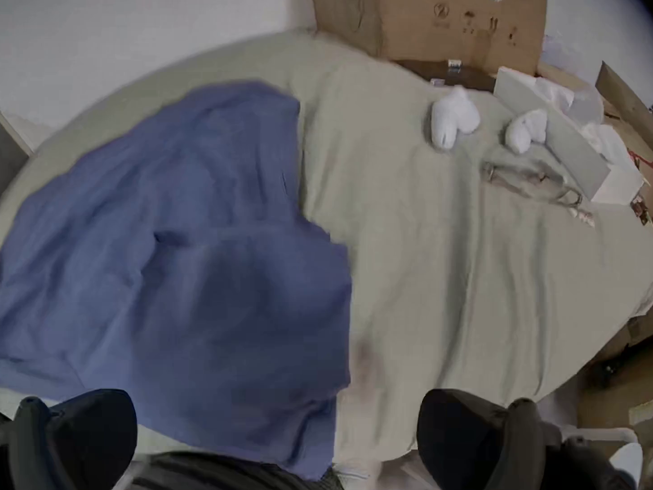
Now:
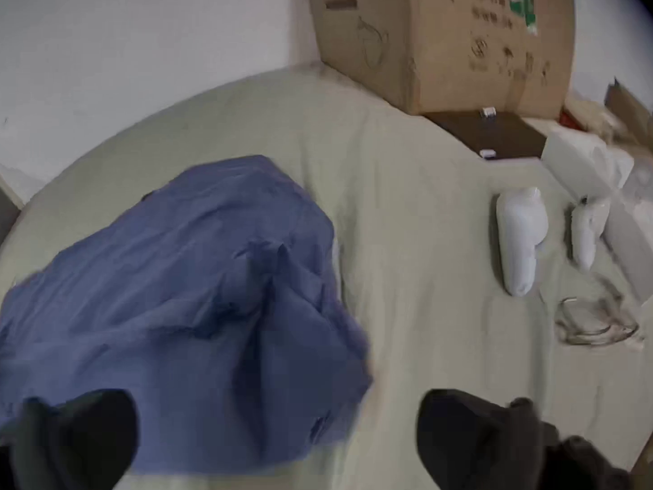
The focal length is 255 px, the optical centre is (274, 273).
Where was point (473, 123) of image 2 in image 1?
[434, 69]
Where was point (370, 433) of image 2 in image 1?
[318, 208]
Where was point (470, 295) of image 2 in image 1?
[400, 145]
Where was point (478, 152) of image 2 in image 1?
[429, 80]
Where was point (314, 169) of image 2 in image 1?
[293, 87]
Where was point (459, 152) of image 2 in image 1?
[410, 79]
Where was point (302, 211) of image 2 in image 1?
[280, 105]
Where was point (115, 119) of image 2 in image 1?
[124, 72]
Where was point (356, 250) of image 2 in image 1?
[315, 121]
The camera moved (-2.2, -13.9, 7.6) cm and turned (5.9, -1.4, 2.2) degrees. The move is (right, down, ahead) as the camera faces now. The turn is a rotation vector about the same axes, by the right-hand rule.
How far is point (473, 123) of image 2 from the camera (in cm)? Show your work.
In image 1: (434, 69)
Lens distortion: too large to triangulate
Estimated depth: about 30.3 cm
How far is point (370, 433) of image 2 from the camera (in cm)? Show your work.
In image 1: (318, 208)
Lens distortion: too large to triangulate
Estimated depth: about 13.7 cm
